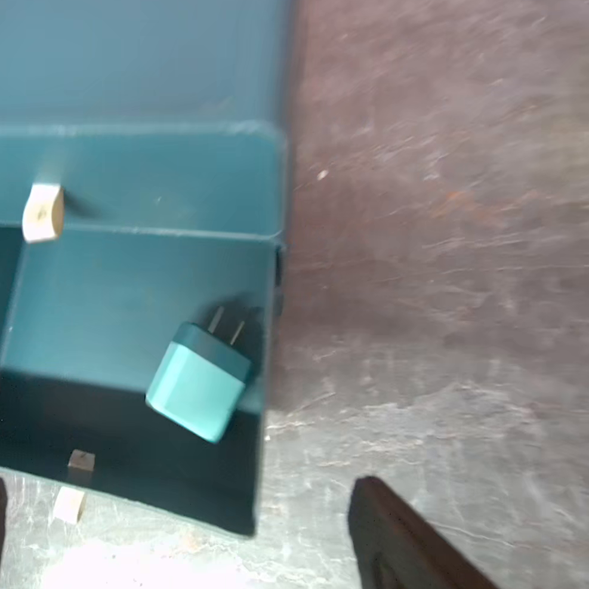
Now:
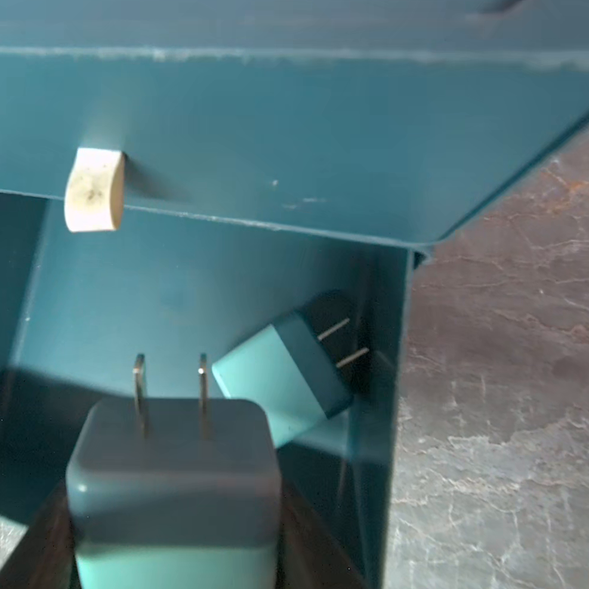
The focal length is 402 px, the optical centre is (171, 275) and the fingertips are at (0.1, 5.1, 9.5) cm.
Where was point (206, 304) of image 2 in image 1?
[153, 304]
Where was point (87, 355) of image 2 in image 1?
[59, 354]
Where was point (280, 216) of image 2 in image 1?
[176, 224]
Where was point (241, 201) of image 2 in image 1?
[147, 213]
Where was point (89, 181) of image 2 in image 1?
[38, 205]
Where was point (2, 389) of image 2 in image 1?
out of view
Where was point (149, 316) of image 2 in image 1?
[109, 319]
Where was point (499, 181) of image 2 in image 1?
[276, 191]
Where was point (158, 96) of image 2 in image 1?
[71, 152]
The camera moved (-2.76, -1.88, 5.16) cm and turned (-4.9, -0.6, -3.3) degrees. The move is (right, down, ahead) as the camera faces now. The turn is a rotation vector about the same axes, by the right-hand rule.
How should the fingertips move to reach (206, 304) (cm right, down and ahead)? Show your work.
Same point in image 1: (153, 304)
Lens distortion: small
With the camera's turn undone = (153, 304) rotated by (4.9, 0.6, 3.3) degrees = (157, 269)
Disparity in x = 157 - 206 = -49 px
Pixels from centre = 157 - 171 = -14 px
Depth = (focal length × move right - pixels from centre × move ahead) / disparity = (402 × (-2.76) - (-14) × 5.16) / (-49) = (-1109.52 - (-72.24)) / (-49) = -1037.28 / (-49) = 21.2 cm
Right of the camera = (x - centre x) × depth / focal length = (206 - 171) × 21.2 / 402 = 1.8 cm
Down from the camera = (y - centre y) × depth / focal length = (304 - 275) × 21.2 / 402 = 1.5 cm
Offset = (right, down, depth) - fingertips = (1.8, 1.5, 21.2) - (0.1, 5.1, 9.5) = (1.7, -3.6, 11.7) cm
Would closing now pinch that exact spot? no
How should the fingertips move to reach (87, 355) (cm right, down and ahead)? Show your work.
Same point in image 1: (59, 354)
Lens distortion: small
With the camera's turn undone = (59, 354) rotated by (4.9, 0.6, 3.3) degrees = (62, 312)
Disparity in y = 312 - 355 = -43 px
Pixels from centre = 312 - 275 = 37 px
Depth = (focal length × move down - pixels from centre × move ahead) / disparity = (402 × (-1.88) - 37 × 5.16) / (-43) = (-755.76 - 190.92) / (-43) = -946.68 / (-43) = 22.0 cm
Right of the camera ≈ -4.6 cm
Down from the camera ≈ 4.1 cm
Offset = (right, down, depth) - fingertips = (-4.6, 4.1, 22.0) - (0.1, 5.1, 9.5) = (-4.7, -1.0, 12.5) cm
Would closing now pinch that exact spot? no
